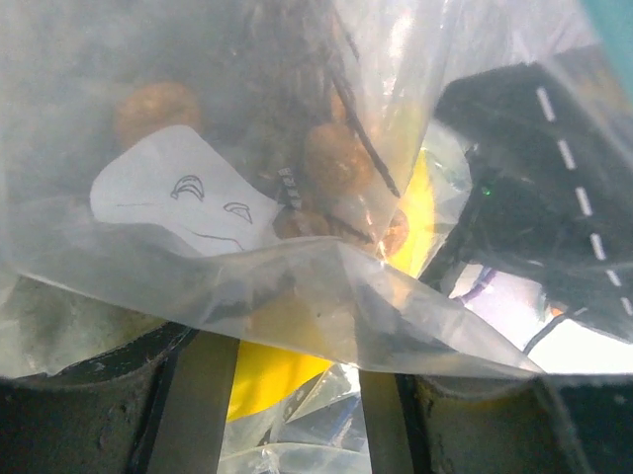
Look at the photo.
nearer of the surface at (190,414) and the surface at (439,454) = the surface at (439,454)
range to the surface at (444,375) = 72 mm
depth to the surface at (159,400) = 73 mm
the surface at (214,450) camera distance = 112 mm
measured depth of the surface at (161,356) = 81 mm
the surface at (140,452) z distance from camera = 66 mm
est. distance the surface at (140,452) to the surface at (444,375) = 50 mm
